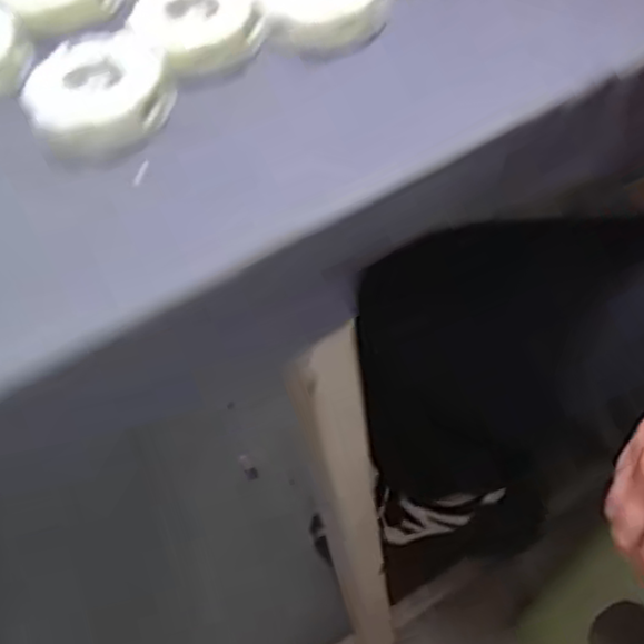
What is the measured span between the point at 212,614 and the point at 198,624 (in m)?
0.020

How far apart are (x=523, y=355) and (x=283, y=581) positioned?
19.04 inches

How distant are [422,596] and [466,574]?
56 mm

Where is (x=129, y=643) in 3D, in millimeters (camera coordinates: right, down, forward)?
(-224, 374, 911)

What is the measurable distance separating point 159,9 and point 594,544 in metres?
0.495

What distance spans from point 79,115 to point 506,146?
187mm

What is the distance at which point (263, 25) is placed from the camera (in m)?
0.384

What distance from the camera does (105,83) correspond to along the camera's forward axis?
35.4 cm

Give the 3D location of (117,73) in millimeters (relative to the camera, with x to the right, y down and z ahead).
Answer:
(-93, -113, 362)

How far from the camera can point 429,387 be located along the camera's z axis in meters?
0.639

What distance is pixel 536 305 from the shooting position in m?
0.604

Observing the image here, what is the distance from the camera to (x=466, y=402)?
0.641 m

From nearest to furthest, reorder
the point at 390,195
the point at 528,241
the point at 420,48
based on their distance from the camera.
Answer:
1. the point at 390,195
2. the point at 420,48
3. the point at 528,241

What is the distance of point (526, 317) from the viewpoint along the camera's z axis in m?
0.611

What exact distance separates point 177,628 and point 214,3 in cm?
75.9

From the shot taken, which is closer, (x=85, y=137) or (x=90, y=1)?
(x=85, y=137)

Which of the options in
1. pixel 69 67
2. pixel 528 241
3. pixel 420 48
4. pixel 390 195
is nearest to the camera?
pixel 390 195

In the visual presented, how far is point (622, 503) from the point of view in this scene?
404 millimetres

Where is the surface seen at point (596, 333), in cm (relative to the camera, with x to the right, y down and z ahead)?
(20.8, 0.9, 60.0)

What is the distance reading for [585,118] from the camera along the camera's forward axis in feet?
1.215

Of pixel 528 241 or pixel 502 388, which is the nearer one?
pixel 528 241

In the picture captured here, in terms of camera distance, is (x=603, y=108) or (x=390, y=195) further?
(x=603, y=108)

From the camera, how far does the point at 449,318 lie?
24.17 inches
